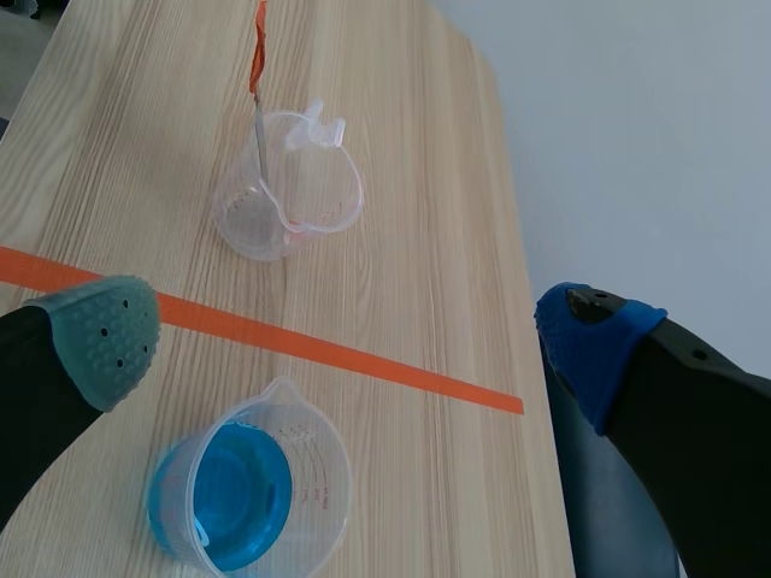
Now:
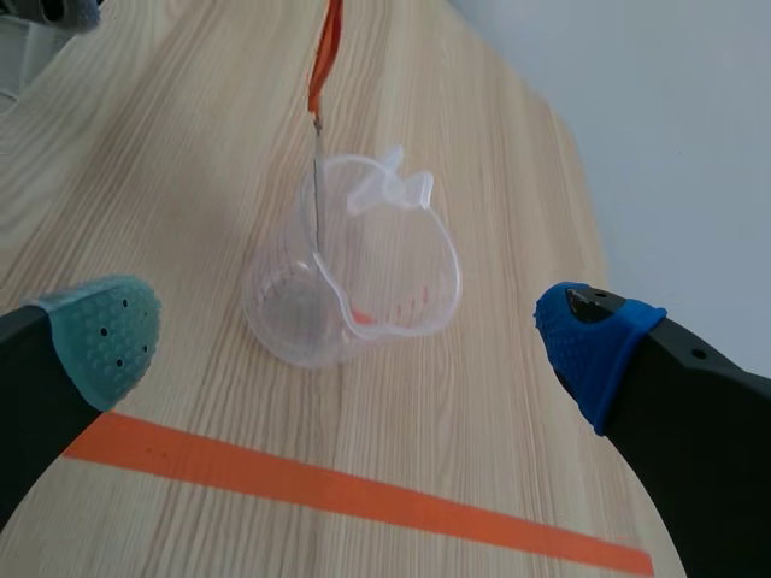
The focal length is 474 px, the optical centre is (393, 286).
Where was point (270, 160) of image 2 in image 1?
[224, 108]
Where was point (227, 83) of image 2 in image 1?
[184, 44]
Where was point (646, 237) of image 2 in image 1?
[562, 164]
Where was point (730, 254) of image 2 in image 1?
[630, 179]
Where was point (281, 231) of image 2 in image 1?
[236, 164]
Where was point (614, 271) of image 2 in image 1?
[536, 195]
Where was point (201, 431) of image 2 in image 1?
[192, 299]
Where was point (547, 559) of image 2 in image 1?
[439, 396]
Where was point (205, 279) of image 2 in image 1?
[184, 199]
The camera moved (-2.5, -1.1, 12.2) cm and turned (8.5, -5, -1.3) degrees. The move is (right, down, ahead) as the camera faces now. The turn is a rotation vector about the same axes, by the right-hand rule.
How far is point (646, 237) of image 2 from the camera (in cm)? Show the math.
Same point in image 1: (562, 164)
Lens distortion: small
With the camera's turn undone = (562, 164) rotated by (-8.5, 5, 1.3) degrees = (607, 238)
Parallax in x = 607 - 646 = -39 px
Pixels from centre = 607 - 393 = 214 px
Depth = (focal length × move right - pixels from centre × move ahead) / parallax = (474 × (-2.5) - 214 × 12.2) / (-39) = (-1185 - 2610.8) / (-39) = -3795.8 / (-39) = 97.3 cm
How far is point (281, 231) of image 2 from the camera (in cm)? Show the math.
Same point in image 1: (236, 164)
Lens distortion: small
With the camera's turn undone = (236, 164) rotated by (-8.5, 5, 1.3) degrees = (286, 236)
Parallax in x = 286 - 281 = 5 px, too small to triangulate
Depth ≈ 29.6 cm
